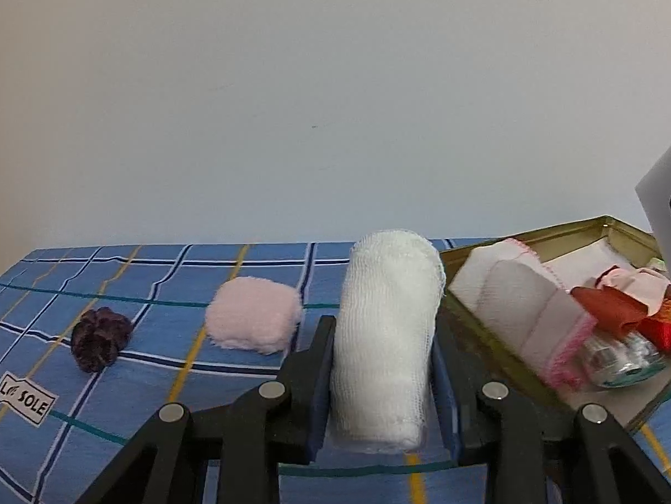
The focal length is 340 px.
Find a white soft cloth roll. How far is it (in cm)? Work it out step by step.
Pixel: (392, 287)
Edges: (335, 333), (430, 347)
Size in the image = √((430 − 335)² + (347 − 333)²) = 96 px
Actual size ≈ 3.2 cm
Depth = focal length × actual size ÷ size in the image = 340 × 3.2 ÷ 96 = 11.3 cm
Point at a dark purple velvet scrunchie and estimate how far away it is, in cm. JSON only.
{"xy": [101, 332], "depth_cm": 20.4}
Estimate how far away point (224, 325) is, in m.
0.230
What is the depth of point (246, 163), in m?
0.360
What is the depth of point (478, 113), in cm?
35.2
